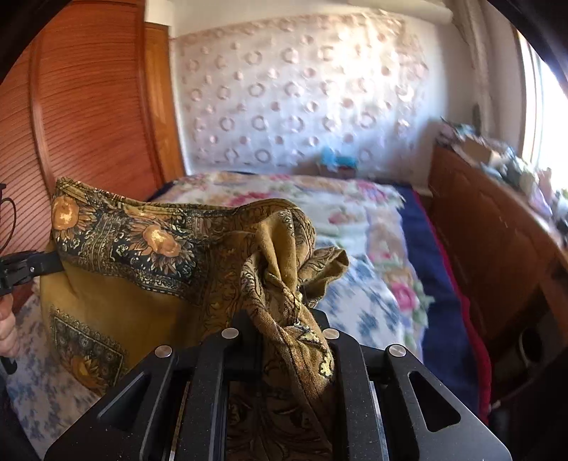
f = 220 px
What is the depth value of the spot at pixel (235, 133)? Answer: 1.87 metres.
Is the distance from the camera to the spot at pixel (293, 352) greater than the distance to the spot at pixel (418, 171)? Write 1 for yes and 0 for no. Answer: 0
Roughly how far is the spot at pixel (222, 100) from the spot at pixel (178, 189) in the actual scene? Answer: 1.08 metres.
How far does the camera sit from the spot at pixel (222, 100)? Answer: 1.70 metres.
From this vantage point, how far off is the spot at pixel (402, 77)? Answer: 1.20 metres.
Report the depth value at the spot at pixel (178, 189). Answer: 1.22 metres.
